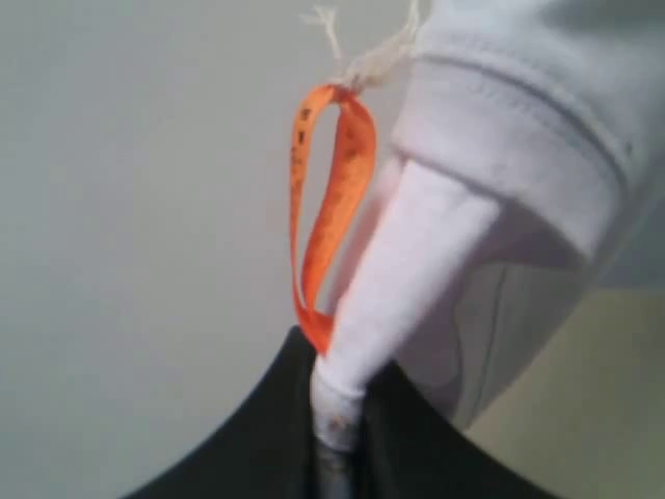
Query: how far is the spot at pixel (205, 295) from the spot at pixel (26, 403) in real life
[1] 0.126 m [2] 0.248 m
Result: 1
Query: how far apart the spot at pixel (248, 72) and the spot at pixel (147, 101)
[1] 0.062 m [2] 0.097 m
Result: 1
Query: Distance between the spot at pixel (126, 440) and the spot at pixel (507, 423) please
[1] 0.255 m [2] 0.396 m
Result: 1
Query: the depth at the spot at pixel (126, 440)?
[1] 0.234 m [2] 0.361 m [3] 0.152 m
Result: 2
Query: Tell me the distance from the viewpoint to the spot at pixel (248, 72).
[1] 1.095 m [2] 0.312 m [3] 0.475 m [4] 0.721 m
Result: 2
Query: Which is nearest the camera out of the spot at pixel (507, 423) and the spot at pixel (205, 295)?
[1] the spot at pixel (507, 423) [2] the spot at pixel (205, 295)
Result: 1
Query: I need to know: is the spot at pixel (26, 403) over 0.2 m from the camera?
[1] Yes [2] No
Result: 1
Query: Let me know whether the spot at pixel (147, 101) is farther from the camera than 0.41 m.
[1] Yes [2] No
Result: 2
